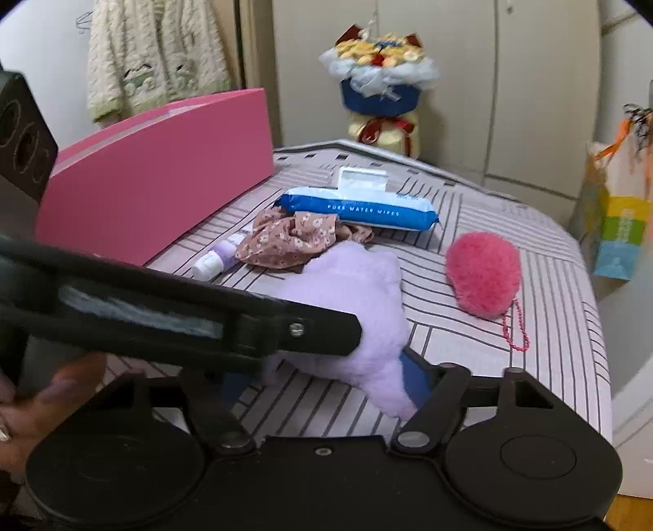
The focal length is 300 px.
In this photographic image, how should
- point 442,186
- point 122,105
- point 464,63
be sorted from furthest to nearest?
1. point 122,105
2. point 464,63
3. point 442,186

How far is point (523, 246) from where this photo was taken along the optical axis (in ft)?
0.824

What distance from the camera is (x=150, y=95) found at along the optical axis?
766 mm

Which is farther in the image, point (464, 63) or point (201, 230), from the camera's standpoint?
point (464, 63)

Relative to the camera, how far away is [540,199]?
0.775 meters

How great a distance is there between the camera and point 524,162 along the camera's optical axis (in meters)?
0.732

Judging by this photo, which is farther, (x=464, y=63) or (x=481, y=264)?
(x=464, y=63)

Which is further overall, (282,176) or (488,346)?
(282,176)

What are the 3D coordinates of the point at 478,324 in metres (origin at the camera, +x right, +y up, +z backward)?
(0.101, -0.026, -0.178)

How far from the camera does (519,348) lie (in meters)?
0.159

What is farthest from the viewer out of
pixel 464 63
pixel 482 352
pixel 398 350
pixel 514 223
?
pixel 464 63

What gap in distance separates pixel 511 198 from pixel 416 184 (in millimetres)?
170

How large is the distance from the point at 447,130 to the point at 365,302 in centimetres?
87.5

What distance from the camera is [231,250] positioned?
223mm

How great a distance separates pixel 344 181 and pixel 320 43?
0.840m

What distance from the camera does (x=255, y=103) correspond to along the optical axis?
0.290 metres

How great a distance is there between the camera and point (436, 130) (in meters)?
0.799

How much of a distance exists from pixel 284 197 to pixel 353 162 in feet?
0.781

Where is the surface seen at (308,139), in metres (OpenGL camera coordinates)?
(-0.049, 0.502, -0.982)

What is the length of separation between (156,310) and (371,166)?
0.392 metres

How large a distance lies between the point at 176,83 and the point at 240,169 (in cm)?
91.1

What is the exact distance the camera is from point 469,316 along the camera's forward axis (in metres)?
0.184

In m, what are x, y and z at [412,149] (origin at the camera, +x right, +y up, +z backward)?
(0.230, 0.345, -0.708)
